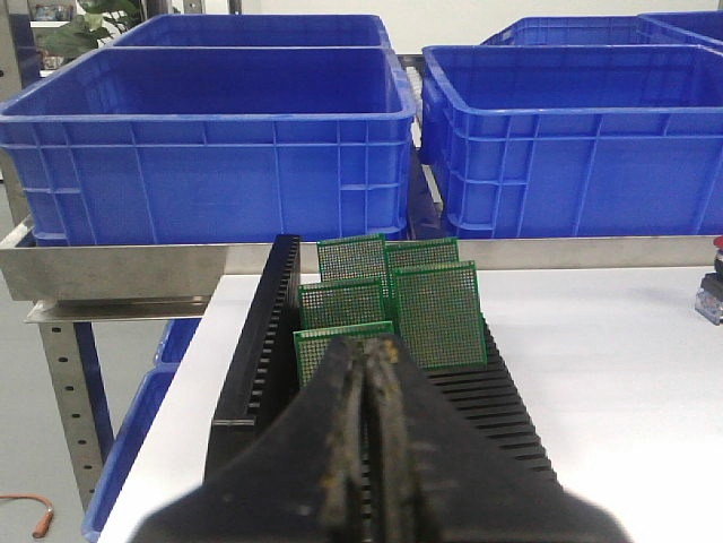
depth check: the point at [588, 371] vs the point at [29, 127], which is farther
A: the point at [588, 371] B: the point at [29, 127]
B
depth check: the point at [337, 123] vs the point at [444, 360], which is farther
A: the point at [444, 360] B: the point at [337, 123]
B
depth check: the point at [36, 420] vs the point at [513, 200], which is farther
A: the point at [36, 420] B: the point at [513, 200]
A
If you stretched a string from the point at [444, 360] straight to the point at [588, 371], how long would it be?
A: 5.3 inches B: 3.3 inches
A
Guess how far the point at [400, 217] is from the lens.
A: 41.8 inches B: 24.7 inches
B
